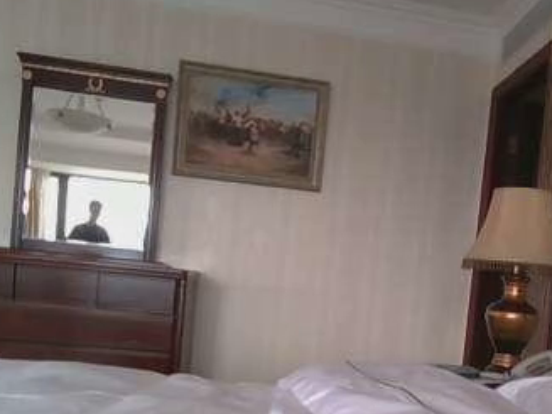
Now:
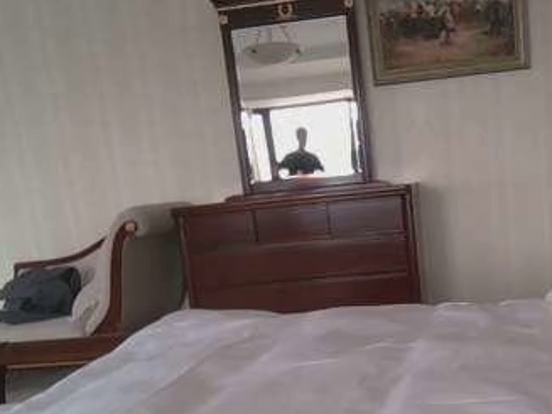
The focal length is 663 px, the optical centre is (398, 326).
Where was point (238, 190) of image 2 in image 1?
[5, 242]
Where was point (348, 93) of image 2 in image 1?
[145, 177]
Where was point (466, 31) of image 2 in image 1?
[268, 147]
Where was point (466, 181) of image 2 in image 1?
[245, 280]
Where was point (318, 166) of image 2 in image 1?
[105, 240]
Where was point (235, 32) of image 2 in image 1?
[38, 91]
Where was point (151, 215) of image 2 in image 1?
out of view
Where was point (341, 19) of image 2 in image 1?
[151, 107]
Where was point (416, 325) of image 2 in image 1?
[139, 384]
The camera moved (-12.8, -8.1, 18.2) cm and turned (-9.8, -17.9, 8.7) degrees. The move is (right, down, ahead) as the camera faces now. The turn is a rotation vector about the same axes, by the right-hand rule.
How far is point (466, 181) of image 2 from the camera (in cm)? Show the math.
Same point in image 1: (245, 280)
Lens distortion: small
Without the rotation = (245, 280) rotated by (9.8, 17.9, -8.7) degrees = (440, 174)
Shift in x = 440 − 466 = -26 px
Pixels from centre = 440 − 398 = 42 px
Depth = (focal length × move right − pixels from centre × move ahead) ÷ shift = (663 × (-12.8) − 42 × 18.2) ÷ (-26) = (-8486.4 − 764.4) ÷ (-26) = -9250.8 ÷ (-26) = 355.8 cm
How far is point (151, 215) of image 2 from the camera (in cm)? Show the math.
Same point in image 1: out of view, so can't triangulate
Estimated depth ≈ 302.4 cm
